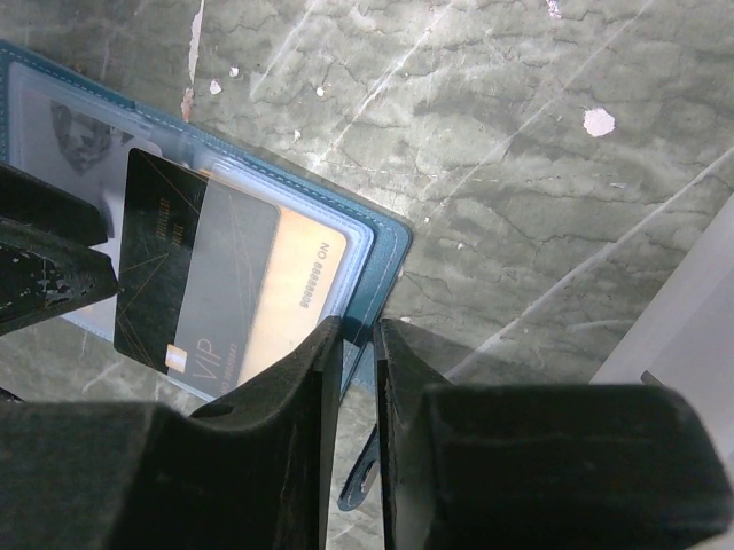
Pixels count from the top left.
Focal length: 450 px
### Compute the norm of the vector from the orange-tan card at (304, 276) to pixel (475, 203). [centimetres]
5.9

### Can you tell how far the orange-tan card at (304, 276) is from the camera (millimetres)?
148

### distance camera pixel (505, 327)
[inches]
5.5

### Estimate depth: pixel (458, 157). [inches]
5.0

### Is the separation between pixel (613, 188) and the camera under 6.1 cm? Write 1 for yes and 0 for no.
0

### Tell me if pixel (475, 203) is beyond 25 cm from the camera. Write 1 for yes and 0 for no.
0

